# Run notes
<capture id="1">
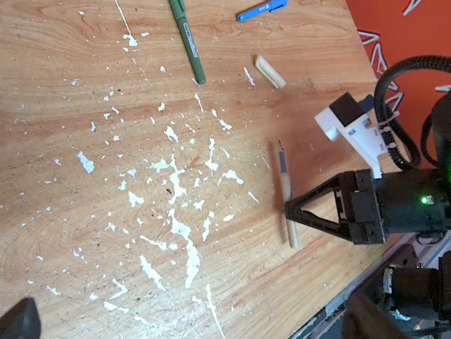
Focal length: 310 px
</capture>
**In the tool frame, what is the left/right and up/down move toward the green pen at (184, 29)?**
I'd say 0 cm left and 2 cm up.

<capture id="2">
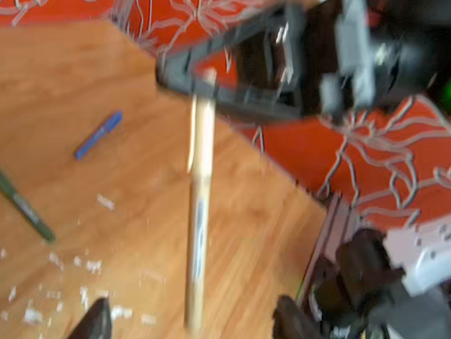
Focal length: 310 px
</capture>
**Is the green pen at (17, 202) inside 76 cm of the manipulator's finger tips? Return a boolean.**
True

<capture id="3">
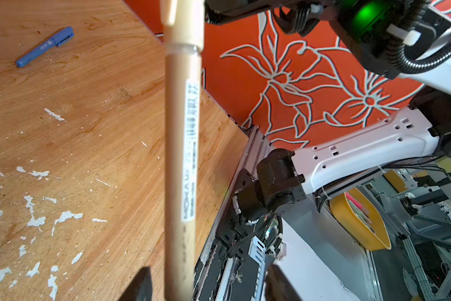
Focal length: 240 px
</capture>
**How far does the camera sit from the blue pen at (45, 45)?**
39 cm or so.

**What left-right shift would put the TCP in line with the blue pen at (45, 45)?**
26 cm left, roughly.

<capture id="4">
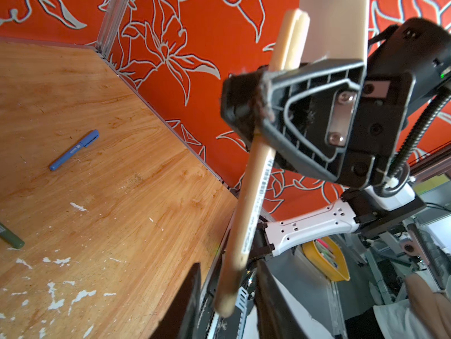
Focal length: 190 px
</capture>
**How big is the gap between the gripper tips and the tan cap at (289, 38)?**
Distance is 10 cm.

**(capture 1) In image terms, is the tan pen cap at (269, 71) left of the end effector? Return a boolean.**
False

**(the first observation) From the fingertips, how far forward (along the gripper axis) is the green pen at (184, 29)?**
The green pen at (184, 29): 34 cm.

